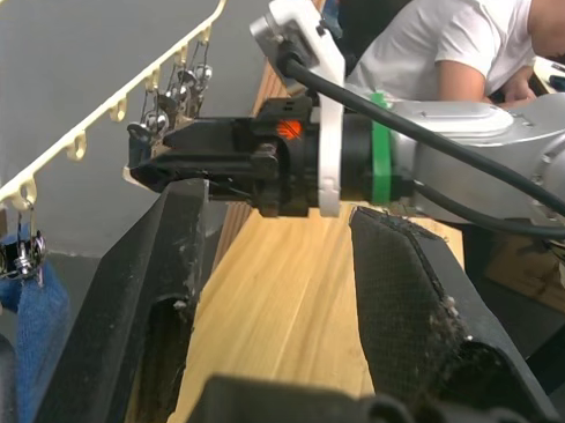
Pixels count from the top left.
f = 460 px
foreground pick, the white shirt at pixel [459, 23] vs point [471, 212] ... Point [471, 212]
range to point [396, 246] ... 0.085 m
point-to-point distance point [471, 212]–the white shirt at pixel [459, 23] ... 0.832 m
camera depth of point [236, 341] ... 0.423 m
